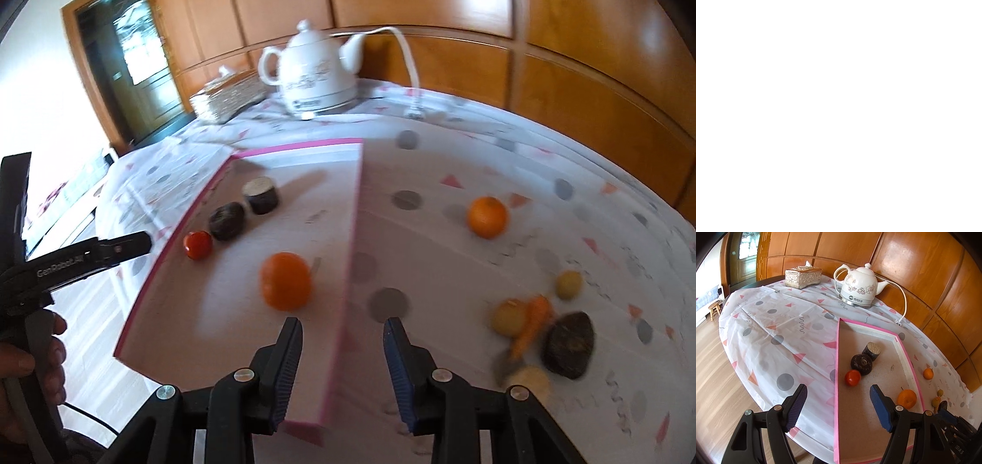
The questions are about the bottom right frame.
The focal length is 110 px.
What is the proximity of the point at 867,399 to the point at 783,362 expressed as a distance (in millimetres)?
166

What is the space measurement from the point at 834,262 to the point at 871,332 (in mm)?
520

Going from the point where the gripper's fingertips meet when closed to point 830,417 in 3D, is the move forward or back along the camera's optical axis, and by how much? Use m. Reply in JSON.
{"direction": "forward", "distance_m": 0.019}

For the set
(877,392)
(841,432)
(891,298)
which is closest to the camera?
(877,392)

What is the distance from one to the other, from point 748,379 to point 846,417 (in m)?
0.197

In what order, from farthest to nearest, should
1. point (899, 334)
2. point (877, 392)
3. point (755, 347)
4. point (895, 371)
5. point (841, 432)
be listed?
point (899, 334) > point (895, 371) > point (755, 347) > point (841, 432) > point (877, 392)

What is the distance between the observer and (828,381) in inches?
7.30

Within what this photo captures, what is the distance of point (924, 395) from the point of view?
0.734ft

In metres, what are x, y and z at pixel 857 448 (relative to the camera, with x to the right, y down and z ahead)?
(0.029, 0.140, 0.121)

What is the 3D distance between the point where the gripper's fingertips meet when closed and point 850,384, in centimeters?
5.0

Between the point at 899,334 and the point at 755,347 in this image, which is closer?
the point at 755,347

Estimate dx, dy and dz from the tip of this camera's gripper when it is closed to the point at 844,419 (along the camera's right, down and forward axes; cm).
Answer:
(1.0, 6.2, 1.8)

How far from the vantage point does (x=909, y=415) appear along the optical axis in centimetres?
6.0

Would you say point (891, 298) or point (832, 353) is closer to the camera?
point (832, 353)

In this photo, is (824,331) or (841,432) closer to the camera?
(841,432)

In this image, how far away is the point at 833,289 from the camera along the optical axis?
48.1 centimetres

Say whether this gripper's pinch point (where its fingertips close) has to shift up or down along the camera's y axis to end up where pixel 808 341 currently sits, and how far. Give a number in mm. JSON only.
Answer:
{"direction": "up", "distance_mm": 67}

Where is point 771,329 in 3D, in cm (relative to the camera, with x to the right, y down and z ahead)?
(-16.1, -6.5, 22.6)

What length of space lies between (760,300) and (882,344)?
461mm

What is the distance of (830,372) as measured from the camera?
19.7 centimetres

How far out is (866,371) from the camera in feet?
0.629

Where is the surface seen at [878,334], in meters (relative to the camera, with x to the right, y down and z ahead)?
(0.117, -0.063, 0.300)

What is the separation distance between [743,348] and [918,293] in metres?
0.670

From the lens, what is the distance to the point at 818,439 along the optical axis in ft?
0.437

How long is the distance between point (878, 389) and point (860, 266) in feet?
1.950

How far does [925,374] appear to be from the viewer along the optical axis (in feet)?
0.864

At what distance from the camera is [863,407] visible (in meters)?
0.167
